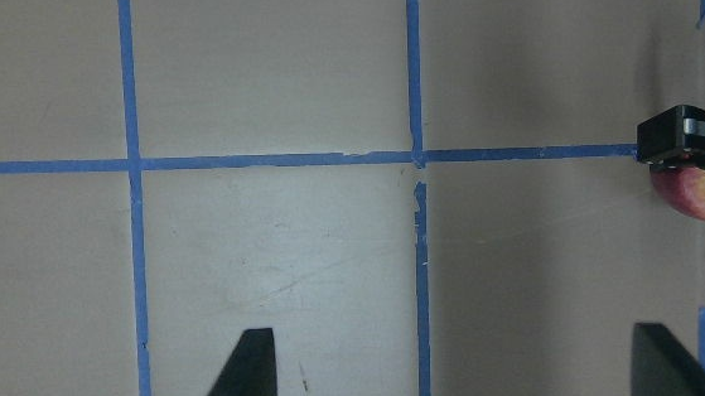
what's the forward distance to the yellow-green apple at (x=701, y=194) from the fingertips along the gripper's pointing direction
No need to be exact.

Around 27 centimeters forward.

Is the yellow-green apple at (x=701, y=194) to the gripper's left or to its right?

The yellow-green apple at (x=701, y=194)? right.

